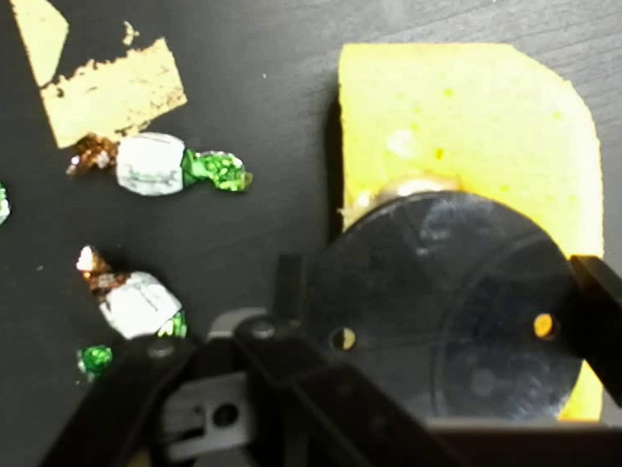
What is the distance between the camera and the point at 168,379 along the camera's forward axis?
0.105 meters

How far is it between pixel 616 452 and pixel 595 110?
16.5 centimetres

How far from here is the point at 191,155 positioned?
0.211 metres

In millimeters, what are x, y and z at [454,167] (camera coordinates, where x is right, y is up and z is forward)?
(43, 20, 183)

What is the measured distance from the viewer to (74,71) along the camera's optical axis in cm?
22.1

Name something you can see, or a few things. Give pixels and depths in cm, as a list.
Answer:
- tabletop (247, 13): 22.0 cm
- sweets (151, 163): 20.7 cm

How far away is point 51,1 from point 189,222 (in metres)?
0.092

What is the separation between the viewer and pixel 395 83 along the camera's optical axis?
0.600ft

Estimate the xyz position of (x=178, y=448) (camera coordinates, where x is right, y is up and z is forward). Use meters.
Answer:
(-0.024, -0.039, 0.114)

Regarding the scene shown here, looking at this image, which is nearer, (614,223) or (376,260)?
(376,260)

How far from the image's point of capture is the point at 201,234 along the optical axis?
227mm

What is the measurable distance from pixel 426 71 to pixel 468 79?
0.042ft

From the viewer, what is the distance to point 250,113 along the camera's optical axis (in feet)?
0.733

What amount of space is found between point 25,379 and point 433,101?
0.577ft

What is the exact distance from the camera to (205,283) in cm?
22.9

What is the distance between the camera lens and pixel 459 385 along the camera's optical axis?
153 millimetres

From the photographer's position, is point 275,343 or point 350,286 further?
point 350,286

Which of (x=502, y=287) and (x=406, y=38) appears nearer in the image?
(x=502, y=287)
